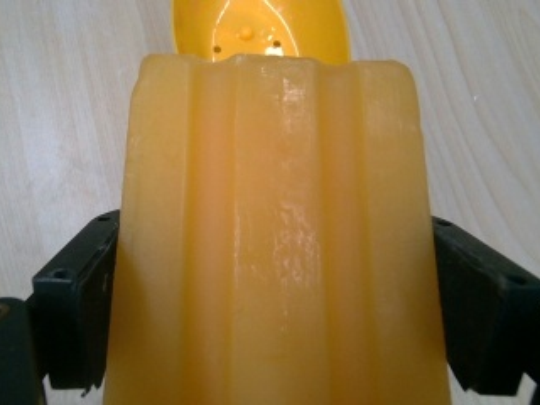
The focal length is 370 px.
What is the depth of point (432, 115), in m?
0.216
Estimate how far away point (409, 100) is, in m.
0.085
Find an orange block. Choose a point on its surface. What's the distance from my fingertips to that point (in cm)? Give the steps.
Where the fingertips would meet: at (259, 223), depth ≈ 11.2 cm
Orange block: at (279, 228), depth ≈ 7.7 cm
Ahead = object depth − fingertip depth = 7.7 − 11.2 = -3.5 cm
Right of the fingertips ≈ 0.1 cm
Down from the fingertips ≈ -0.1 cm
Distance = √(ahead² + right² + down²) = √((-3.5)² + 0.1² + (-0.1)²) = 3.5 cm
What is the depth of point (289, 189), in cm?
7.8
